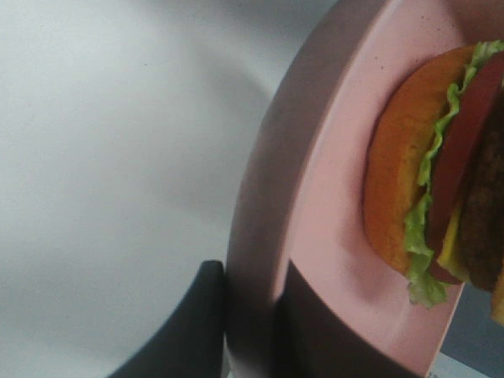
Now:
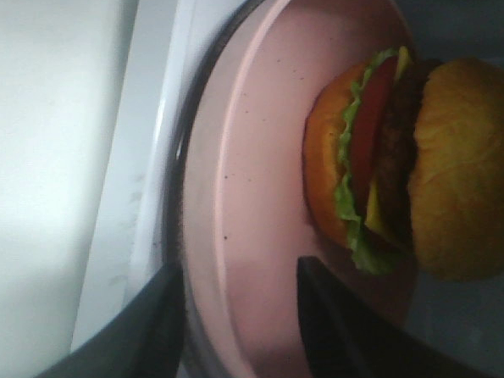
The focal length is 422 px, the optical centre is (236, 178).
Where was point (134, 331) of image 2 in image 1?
on the gripper
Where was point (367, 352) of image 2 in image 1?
on the gripper
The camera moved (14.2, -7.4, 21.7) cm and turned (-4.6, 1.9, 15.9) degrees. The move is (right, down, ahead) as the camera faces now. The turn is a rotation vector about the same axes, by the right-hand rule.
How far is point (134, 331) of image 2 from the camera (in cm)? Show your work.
In image 1: it moves with the camera, so can't triangulate
Depth ≈ 7.7 cm
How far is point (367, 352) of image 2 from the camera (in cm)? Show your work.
In image 1: it moves with the camera, so can't triangulate
Depth ≈ 7.7 cm
